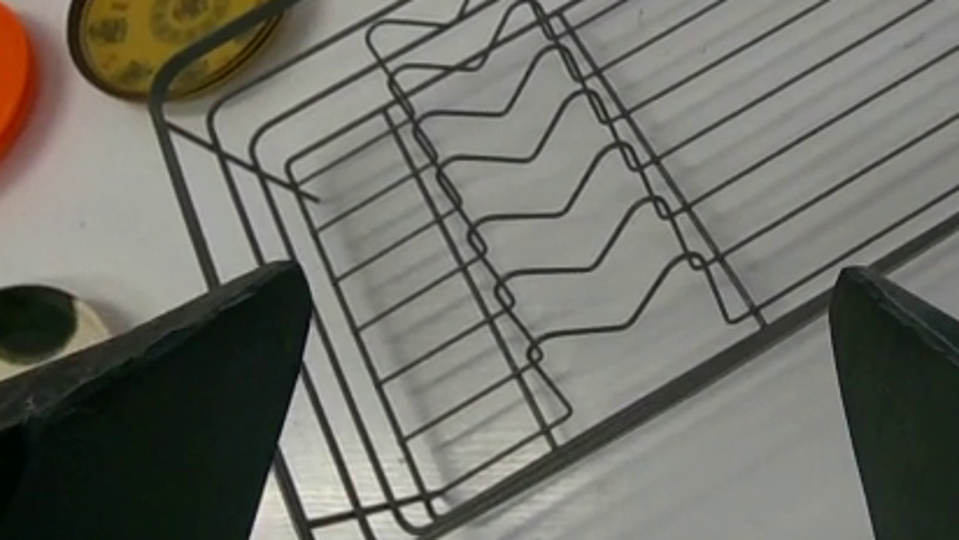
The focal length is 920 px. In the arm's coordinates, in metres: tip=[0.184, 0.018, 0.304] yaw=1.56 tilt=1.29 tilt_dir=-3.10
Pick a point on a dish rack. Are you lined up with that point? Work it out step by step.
Dish rack: at (804, 5)
Going straight down, the gripper lands at: (712, 469)
Gap right in the image ≈ 0.061 m
Gap up in the image ≈ 0.242 m
Image right, in the arm's axes = (cos(yaw), sin(yaw)) = (cos(1.56), sin(1.56)) = (0.011, 1.000)
Image up, in the arm's axes = (-sin(yaw), cos(yaw)) = (-1.000, 0.011)
Move = gap right · image right + gap up · image up = 0.061 · (0.011, 1.000) + 0.242 · (-1.000, 0.011) = (-0.241, 0.064) m
Goal = tip + move = (0.184, 0.018) + (-0.241, 0.064) = (-0.057, 0.082) m
Distance to move = √((-0.241)² + 0.064²) = 0.249 m
Lined up (within 0.02 m)? 0.249 ≥ 0.02, so no
